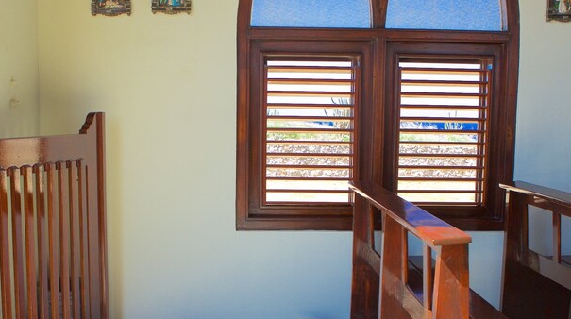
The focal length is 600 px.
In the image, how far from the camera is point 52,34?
3373mm

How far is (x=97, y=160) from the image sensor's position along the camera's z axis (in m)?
3.25

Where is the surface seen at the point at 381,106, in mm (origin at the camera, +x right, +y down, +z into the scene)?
(555, -308, 3599)

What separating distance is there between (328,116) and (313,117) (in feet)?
0.29

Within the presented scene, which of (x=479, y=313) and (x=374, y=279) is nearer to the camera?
(x=479, y=313)

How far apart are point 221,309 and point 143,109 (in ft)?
4.18

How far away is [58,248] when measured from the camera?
2.82 meters

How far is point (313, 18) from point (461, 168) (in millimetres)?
1262

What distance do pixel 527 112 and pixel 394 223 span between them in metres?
1.67

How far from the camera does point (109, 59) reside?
3410 mm

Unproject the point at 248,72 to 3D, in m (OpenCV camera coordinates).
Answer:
(-0.22, -0.51, 3.51)

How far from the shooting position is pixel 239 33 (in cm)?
349

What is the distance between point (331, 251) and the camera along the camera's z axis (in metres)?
3.59

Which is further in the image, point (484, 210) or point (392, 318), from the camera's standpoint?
point (484, 210)

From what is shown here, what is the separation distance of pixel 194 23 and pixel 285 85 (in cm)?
64

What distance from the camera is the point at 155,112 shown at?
3457 mm

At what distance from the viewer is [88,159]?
313cm

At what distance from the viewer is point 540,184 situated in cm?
379

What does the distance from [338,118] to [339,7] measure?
0.65 metres

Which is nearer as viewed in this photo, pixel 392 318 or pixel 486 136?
pixel 392 318

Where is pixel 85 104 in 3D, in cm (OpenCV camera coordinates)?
(-117, -32, 341)
